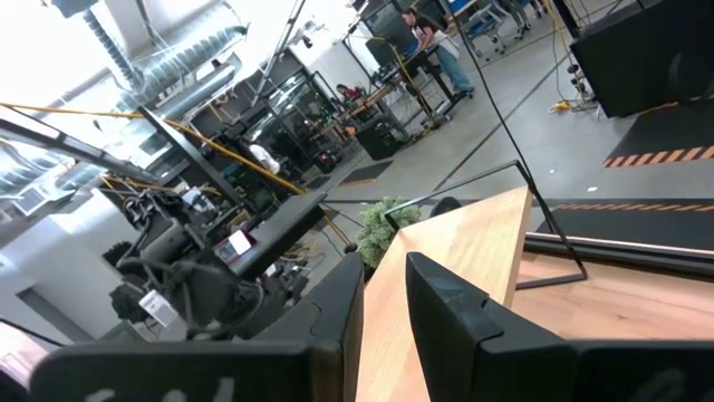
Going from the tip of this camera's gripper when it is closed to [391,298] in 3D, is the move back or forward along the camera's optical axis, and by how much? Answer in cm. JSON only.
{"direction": "forward", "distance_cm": 29.1}

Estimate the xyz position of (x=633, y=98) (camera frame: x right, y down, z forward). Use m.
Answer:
(1.625, -0.608, 2.081)

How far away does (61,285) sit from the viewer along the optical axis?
386.8 centimetres

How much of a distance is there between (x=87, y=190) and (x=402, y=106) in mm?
3872

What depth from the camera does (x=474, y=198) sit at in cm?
269.4

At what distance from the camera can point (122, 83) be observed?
141.86 inches

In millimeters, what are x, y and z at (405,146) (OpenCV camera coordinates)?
(693, -761, 4880)

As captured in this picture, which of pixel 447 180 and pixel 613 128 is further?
pixel 447 180

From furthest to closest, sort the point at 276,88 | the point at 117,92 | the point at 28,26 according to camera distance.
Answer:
1. the point at 276,88
2. the point at 117,92
3. the point at 28,26

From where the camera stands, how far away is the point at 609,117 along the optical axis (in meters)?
2.268

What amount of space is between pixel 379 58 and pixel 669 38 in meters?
2.973

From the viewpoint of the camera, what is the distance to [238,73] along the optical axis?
4.706m

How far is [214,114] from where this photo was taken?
4.835m

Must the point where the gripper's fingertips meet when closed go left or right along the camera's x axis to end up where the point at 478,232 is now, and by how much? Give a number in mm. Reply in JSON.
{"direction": "right", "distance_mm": 126}

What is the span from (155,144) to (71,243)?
1.525m

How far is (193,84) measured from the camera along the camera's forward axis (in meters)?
4.523

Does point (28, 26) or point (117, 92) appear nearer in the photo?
point (28, 26)

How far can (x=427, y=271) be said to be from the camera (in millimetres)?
91

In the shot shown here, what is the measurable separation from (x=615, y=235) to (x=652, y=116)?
0.967 meters

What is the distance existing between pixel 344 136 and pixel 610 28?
3.446 metres

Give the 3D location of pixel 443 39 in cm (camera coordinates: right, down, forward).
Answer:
(103.1, -188.6, 414.9)

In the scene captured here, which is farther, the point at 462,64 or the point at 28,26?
the point at 462,64

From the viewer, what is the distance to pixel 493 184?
265.6cm

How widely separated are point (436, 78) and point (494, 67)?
3.643ft

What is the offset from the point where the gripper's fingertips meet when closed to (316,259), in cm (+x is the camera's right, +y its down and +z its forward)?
(-40.4, 56.7, 366.7)

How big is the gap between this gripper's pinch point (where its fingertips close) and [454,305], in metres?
0.038

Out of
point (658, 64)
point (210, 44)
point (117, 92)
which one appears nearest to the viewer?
point (658, 64)
